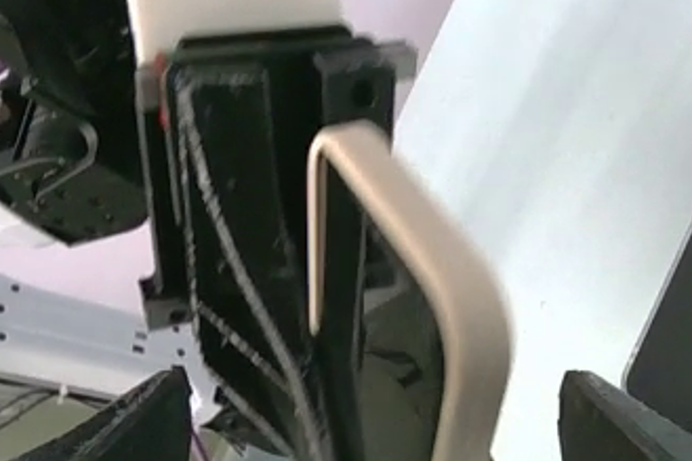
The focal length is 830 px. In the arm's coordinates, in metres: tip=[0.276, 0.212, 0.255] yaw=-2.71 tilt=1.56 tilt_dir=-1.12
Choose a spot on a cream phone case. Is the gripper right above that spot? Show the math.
Cream phone case: at (459, 285)
Going straight down, the gripper lands at: (419, 395)
Offset right in the image ≈ 0.023 m
Offset up in the image ≈ 0.007 m
Image right, in the arm's axes = (cos(yaw), sin(yaw)) = (cos(-2.71), sin(-2.71)) = (-0.908, -0.418)
Image up, in the arm's axes = (-sin(yaw), cos(yaw)) = (0.418, -0.908)
Move = offset right · image right + offset up · image up = 0.023 · (-0.908, -0.418) + 0.007 · (0.418, -0.908) = (-0.018, -0.016) m
New position = tip + move = (0.276, 0.212) + (-0.018, -0.016) = (0.258, 0.196) m
Length of the move = √((-0.018)² + (-0.016)²) = 0.024 m
Lined up (within 0.02 m)? 0.024 ≥ 0.02, so no
